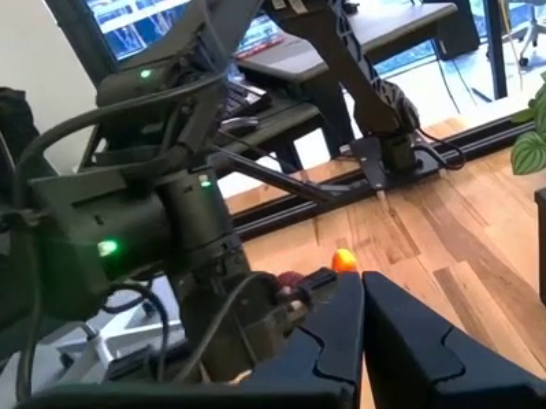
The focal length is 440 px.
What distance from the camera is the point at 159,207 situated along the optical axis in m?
0.277

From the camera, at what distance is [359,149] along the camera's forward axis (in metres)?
0.842

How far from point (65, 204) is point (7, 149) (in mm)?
1693

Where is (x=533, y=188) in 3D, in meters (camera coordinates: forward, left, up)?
(0.596, -0.373, 0.024)

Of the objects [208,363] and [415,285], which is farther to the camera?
[415,285]

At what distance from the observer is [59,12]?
0.588m

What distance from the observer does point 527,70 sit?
301.9 centimetres

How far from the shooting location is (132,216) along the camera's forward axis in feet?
0.848

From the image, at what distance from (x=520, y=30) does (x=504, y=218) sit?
3367mm

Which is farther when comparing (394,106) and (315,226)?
(315,226)

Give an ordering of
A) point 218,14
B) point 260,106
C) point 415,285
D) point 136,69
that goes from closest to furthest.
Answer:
point 136,69 → point 218,14 → point 415,285 → point 260,106

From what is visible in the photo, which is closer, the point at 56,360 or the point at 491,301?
the point at 491,301

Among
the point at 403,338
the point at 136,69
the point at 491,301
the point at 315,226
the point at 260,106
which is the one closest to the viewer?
the point at 403,338

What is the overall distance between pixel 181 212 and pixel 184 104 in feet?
0.221

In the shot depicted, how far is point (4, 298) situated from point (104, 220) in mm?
1581

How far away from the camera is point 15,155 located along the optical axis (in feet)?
5.662

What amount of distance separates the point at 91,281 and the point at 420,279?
41.4 cm

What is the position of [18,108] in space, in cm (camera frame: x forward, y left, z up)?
(175.2, 93.4, 35.4)

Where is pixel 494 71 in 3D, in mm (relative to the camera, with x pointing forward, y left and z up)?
(2681, -1411, 848)

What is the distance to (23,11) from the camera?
3424 millimetres

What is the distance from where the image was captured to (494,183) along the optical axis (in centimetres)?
64.0

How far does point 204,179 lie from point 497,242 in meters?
0.410

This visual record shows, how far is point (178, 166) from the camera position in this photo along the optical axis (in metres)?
0.280
